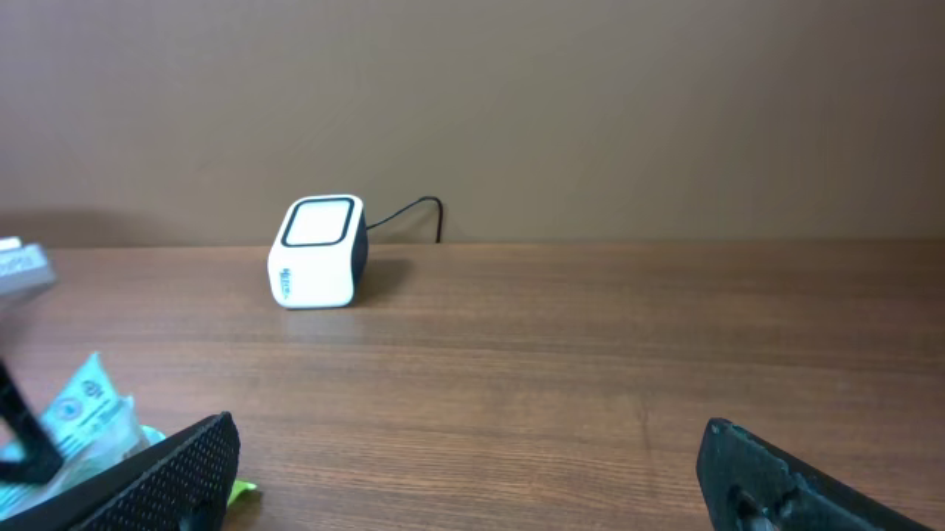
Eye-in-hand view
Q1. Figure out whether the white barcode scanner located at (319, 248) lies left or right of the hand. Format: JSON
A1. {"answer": "left"}

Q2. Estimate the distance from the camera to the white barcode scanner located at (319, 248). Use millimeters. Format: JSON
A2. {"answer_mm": 492}

